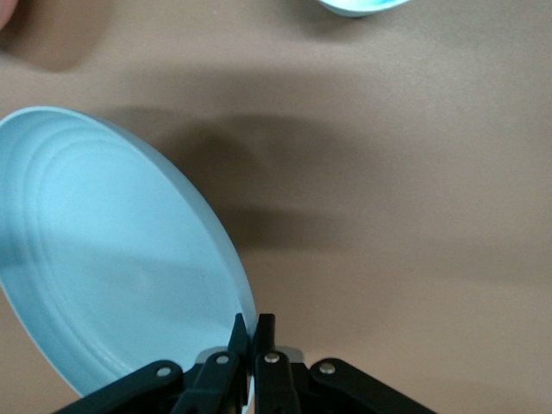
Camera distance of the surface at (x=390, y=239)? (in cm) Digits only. 24.9
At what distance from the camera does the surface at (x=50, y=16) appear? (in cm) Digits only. 22.5
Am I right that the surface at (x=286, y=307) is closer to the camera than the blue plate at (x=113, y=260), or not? no
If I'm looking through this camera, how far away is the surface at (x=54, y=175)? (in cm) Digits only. 17.7
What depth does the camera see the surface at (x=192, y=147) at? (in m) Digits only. 0.244
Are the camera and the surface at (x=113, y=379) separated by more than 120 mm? yes
